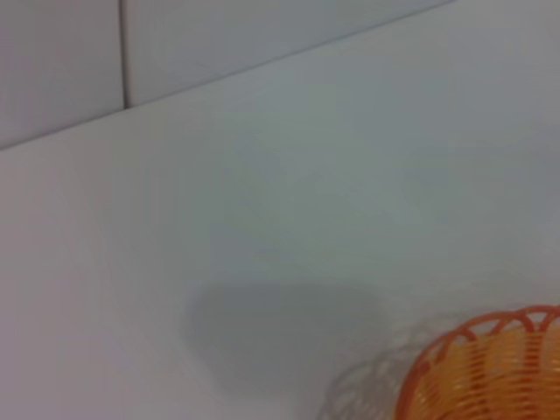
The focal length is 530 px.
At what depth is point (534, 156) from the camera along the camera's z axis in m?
0.39

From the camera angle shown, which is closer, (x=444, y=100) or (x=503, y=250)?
(x=503, y=250)

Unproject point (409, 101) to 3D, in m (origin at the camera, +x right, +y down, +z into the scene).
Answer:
(0.103, -0.085, 0.407)

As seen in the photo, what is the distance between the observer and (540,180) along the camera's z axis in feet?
1.23

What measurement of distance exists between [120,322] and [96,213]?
6.9 cm

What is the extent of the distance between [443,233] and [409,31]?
0.22 metres

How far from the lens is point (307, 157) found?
1.158 feet

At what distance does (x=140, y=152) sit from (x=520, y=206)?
0.25 meters

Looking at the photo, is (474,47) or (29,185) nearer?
(29,185)

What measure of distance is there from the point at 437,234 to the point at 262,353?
0.450 feet

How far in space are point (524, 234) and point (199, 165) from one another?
0.21 metres

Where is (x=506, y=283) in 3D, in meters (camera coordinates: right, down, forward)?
(0.135, 0.042, 0.314)

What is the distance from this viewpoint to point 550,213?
356mm

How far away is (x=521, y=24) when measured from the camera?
50.6cm

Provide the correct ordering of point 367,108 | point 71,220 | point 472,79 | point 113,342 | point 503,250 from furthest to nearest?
point 472,79
point 367,108
point 503,250
point 71,220
point 113,342

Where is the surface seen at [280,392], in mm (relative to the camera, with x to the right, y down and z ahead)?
(3, 85, 253)

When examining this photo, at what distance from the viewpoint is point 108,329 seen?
259 millimetres

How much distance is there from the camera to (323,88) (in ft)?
1.31

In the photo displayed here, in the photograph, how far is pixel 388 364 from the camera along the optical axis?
10.63 inches

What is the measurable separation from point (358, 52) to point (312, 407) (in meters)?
0.29

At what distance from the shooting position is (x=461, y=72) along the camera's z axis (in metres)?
0.44

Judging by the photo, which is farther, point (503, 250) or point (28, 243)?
point (503, 250)

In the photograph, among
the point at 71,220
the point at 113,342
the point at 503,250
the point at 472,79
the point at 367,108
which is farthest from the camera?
the point at 472,79
